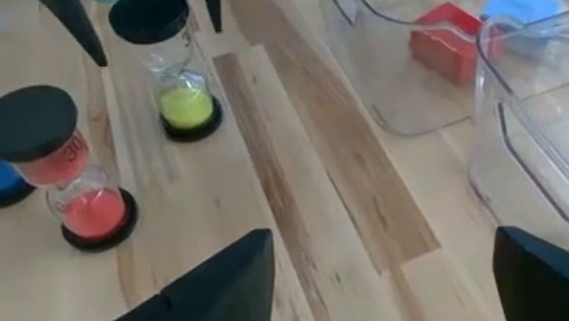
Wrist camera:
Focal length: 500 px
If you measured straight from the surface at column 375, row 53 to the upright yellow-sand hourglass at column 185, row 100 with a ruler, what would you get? Around 15.9cm
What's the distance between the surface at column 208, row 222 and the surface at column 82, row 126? Around 13.8cm
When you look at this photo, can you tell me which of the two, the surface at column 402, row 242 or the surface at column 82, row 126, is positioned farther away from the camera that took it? The surface at column 82, row 126
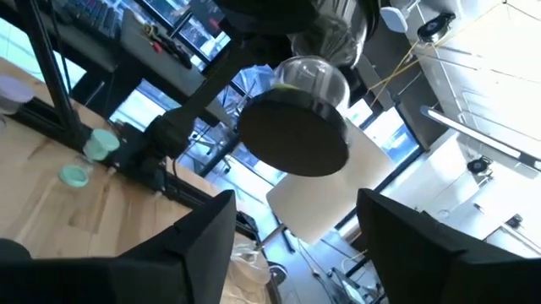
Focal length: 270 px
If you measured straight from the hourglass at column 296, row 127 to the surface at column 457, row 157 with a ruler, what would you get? Around 481.8cm
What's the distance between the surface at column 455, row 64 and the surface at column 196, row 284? Around 399.5cm
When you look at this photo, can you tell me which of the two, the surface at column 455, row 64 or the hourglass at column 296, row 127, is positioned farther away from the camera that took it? The surface at column 455, row 64
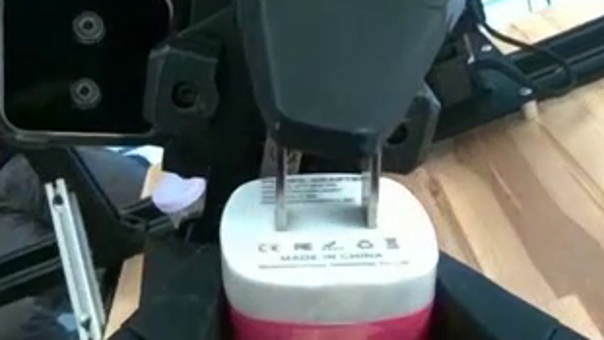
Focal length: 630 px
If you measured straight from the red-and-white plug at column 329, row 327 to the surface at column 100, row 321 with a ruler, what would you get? Around 51.3cm
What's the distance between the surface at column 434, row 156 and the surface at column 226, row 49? Around 44.0cm
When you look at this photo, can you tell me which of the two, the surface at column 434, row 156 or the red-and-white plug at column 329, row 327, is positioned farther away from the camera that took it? The surface at column 434, row 156
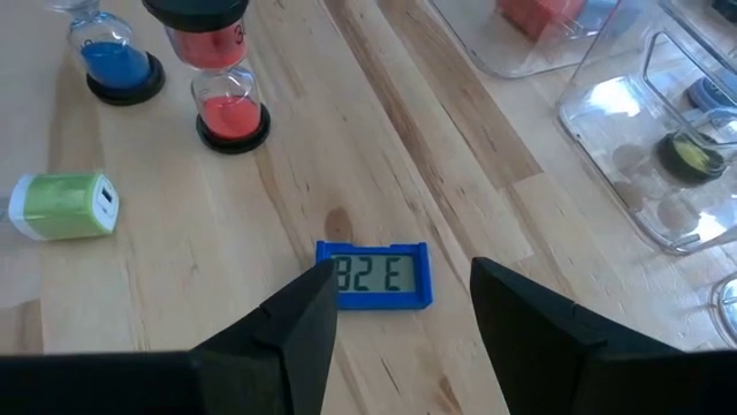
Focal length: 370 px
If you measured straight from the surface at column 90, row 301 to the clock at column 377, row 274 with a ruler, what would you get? Around 14.8cm
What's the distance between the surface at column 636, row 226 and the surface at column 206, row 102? Around 29.0cm
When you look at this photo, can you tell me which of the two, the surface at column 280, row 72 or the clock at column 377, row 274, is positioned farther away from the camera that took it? The surface at column 280, row 72
